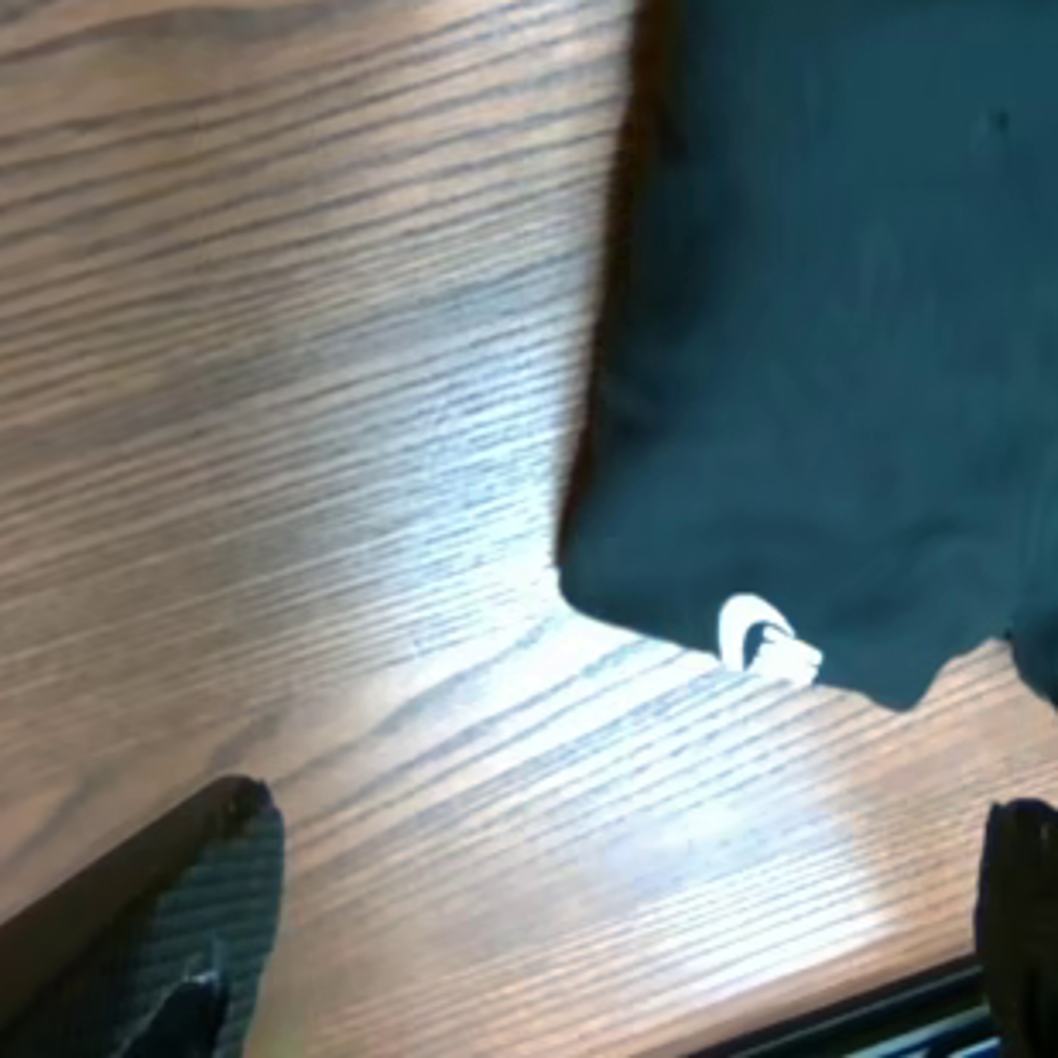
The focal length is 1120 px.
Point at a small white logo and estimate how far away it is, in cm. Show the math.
Position in the image: (758, 648)
Opposite edges: (720, 628), (817, 648)
Apparent size = √((817 − 720)² + (648 − 628)²) = 99 px
Real size ≈ 2.6 cm
Distance from the camera = focal length × real size / apparent size = 1120 × 2.6 / 99 = 29.4 cm
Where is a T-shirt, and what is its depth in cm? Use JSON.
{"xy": [1056, 265], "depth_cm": 23.9}
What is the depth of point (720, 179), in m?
0.217
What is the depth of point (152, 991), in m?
0.073
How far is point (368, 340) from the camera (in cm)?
23.4
